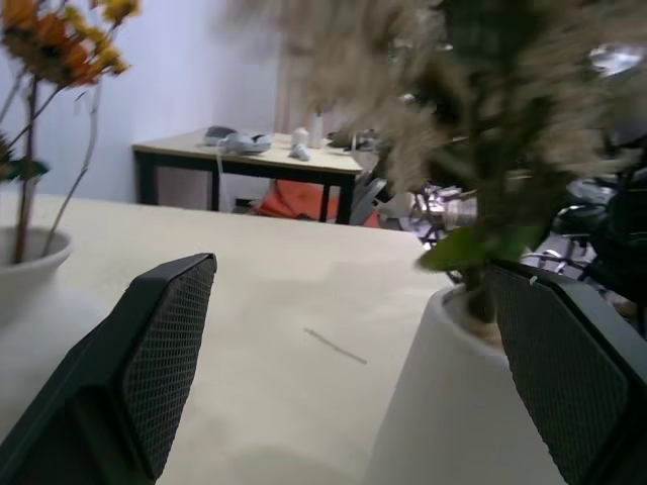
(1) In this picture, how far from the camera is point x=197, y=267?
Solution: Estimated at 3.6 in.
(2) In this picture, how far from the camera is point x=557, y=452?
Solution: Estimated at 2.8 in.
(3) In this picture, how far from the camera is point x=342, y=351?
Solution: Estimated at 14.0 in.
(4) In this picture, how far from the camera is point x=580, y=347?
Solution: Estimated at 2.6 in.
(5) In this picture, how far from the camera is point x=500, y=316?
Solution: Estimated at 3.8 in.
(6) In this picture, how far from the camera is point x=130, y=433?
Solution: Estimated at 2.4 in.
